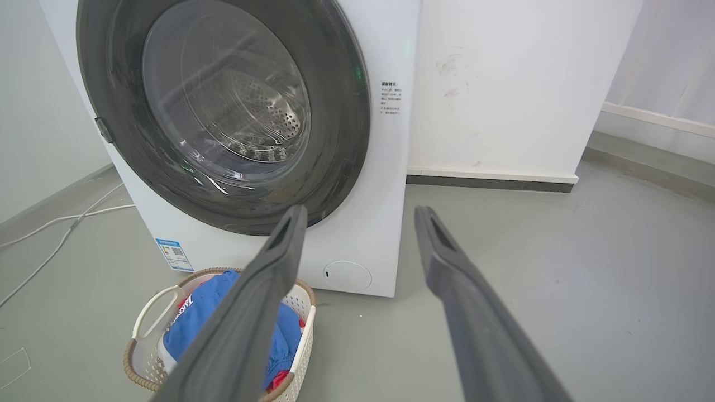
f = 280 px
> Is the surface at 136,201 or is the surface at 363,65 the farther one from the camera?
The surface at 136,201.
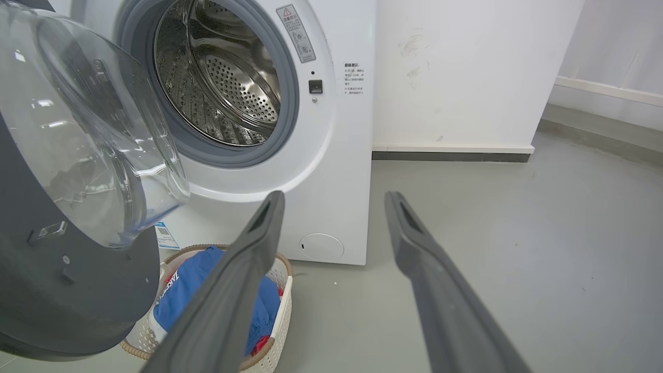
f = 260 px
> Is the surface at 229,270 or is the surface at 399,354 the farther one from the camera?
The surface at 399,354.
